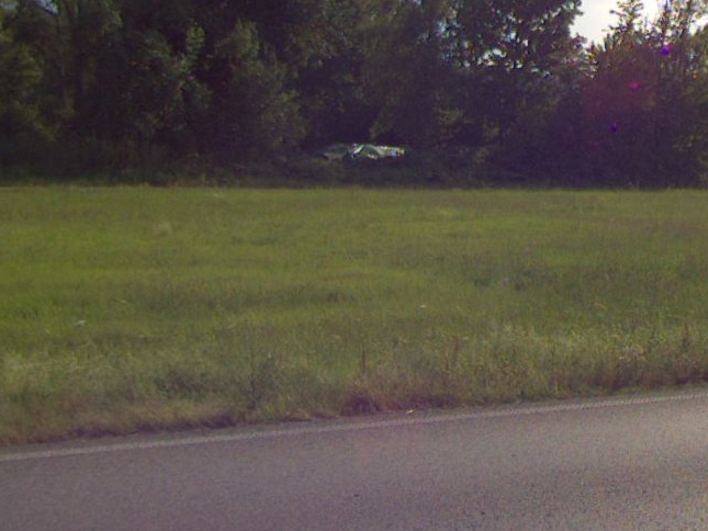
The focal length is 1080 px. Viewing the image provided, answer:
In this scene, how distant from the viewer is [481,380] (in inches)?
308

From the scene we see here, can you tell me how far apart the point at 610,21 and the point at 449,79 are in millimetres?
12644

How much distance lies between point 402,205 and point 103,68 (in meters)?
19.1

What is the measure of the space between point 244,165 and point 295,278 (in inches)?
1209

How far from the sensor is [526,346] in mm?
9711

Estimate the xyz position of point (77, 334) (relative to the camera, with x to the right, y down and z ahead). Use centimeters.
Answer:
(-257, 62, 1107)

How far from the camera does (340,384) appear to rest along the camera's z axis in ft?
25.1

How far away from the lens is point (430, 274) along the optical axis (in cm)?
1545

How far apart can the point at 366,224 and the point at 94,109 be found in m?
22.3

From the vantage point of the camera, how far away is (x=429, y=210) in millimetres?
28963

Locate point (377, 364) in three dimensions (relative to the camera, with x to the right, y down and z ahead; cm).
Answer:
(19, 70, 811)

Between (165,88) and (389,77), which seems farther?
(389,77)

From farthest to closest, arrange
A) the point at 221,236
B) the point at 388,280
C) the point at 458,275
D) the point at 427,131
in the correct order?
the point at 427,131
the point at 221,236
the point at 458,275
the point at 388,280

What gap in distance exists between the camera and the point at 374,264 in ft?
55.4

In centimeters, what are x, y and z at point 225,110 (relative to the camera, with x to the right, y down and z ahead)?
(-582, -700, 5221)

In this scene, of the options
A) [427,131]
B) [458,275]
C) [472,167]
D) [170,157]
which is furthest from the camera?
[427,131]

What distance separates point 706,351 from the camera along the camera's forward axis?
871 cm

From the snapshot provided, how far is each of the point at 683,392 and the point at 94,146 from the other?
122 ft

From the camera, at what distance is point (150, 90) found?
44.6m

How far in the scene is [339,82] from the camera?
7017cm

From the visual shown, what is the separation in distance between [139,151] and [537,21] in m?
24.4

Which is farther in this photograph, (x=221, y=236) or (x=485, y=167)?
(x=485, y=167)

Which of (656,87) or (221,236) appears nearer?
(221,236)
